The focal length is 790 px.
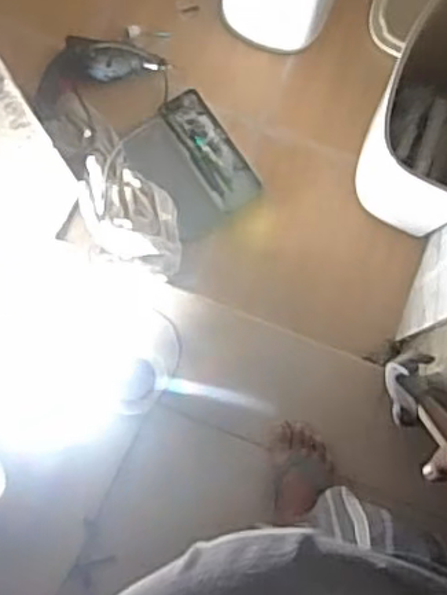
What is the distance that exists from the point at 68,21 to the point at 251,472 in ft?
3.241

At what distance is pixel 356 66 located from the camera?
5.100ft

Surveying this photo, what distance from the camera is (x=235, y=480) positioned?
1.457 meters

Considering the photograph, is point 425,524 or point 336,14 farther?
point 336,14

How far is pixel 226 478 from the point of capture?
1.455 metres

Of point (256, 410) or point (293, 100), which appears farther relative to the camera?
point (293, 100)

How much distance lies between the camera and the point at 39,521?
1.399m

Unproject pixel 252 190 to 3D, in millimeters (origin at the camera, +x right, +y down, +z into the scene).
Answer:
(58, -216, 1568)

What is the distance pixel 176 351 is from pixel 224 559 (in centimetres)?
104.0

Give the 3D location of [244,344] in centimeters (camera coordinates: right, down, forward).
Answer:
(3.9, 8.3, 146.1)

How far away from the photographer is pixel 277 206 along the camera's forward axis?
161.5 centimetres

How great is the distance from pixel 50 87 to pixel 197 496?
2.720 feet

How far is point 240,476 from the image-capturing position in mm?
1455

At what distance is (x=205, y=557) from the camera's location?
1.504ft

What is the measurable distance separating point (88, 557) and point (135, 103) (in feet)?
2.750

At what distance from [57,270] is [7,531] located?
0.465 metres

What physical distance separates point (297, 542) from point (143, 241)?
1.106m

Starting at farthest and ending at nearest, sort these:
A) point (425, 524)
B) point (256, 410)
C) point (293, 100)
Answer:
1. point (293, 100)
2. point (256, 410)
3. point (425, 524)

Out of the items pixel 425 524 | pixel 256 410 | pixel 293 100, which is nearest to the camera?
pixel 425 524

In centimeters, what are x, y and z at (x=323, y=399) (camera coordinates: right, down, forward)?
(17.8, 17.7, 141.0)

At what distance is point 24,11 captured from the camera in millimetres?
1636

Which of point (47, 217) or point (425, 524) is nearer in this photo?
point (425, 524)

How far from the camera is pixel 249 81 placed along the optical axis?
1.611m
